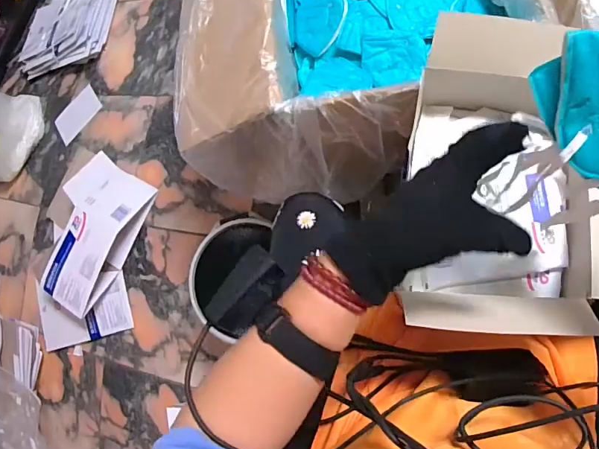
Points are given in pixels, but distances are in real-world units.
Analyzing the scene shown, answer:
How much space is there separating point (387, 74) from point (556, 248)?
1.256 ft

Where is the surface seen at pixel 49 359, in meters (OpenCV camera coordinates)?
(-0.776, 0.413, 1.201)

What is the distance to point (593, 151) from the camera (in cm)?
26.3

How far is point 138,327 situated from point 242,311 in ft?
3.030

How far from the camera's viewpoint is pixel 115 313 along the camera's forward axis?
3.868ft

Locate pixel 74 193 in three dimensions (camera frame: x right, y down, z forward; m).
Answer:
(-0.633, -0.071, 1.167)

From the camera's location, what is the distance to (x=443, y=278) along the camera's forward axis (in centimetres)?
47.8

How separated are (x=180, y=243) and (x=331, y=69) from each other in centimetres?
67.5

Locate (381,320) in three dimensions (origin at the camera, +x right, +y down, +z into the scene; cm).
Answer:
(9.2, 11.3, 52.0)

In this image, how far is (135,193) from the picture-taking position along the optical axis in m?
1.198

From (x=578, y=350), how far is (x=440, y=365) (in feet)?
0.541

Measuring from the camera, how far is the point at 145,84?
134.4 cm

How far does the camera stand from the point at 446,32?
47.3cm

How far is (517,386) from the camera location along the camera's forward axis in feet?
1.451

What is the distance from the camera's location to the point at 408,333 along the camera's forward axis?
1.679 feet

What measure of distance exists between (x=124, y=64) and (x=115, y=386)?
0.977m

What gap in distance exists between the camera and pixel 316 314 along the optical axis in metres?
0.322
